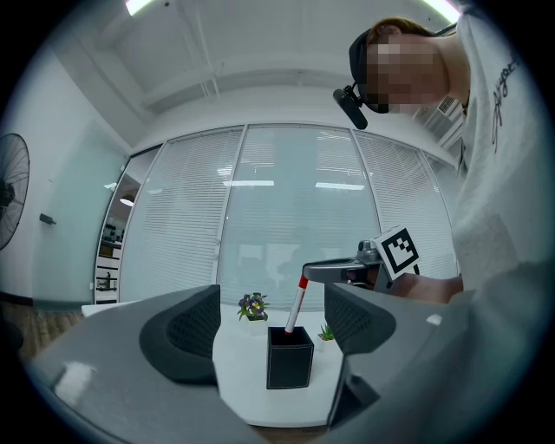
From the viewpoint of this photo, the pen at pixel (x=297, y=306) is 22.3 cm away.
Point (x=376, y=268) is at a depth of 16.8 cm.
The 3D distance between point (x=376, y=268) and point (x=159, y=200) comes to 145.2 cm.
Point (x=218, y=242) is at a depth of 78.5 cm.
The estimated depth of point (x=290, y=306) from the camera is 67.4 cm.
